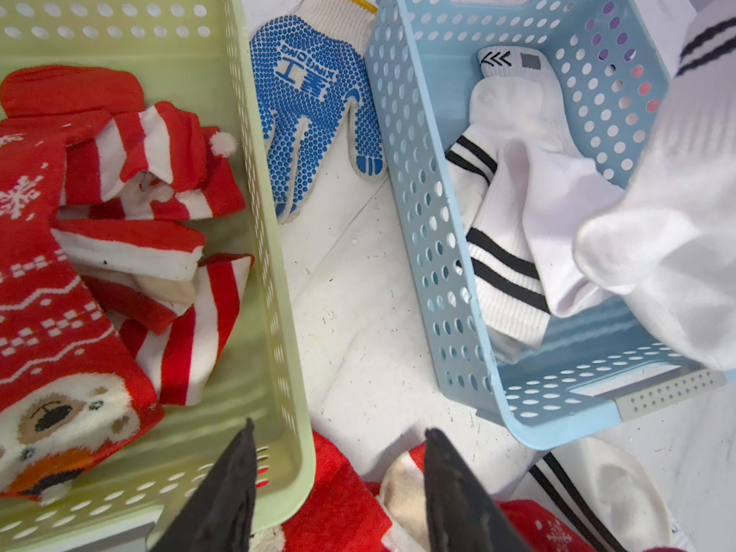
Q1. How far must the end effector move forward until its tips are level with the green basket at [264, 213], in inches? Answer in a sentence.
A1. Looking down the gripper's axis, the fingertips are behind the green basket at [264, 213] by 3.8 in.

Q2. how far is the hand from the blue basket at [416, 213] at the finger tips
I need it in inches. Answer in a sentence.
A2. Measured at the fingertips, my distance to the blue basket at [416, 213] is 6.7 in.

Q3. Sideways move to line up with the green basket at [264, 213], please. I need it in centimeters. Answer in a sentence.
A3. To line the gripper up with the green basket at [264, 213], it needs to move 3.9 cm to the left.

